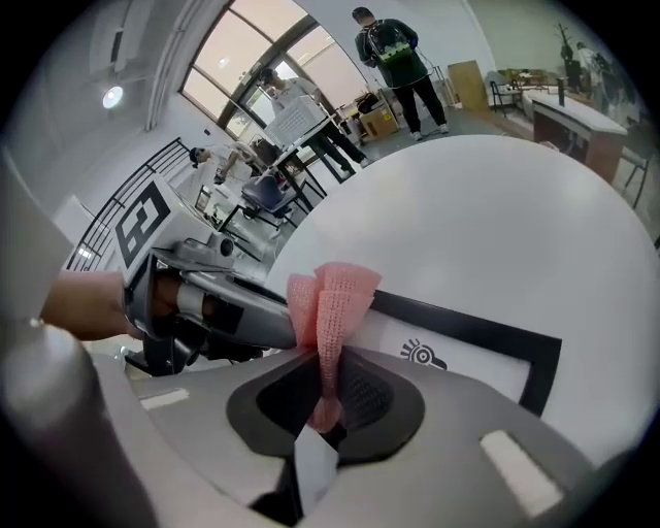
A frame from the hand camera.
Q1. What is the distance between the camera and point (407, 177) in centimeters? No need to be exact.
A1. 19 centimeters

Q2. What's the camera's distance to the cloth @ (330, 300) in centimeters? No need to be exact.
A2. 9 centimeters

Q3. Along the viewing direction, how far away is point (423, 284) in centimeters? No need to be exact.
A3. 12 centimeters

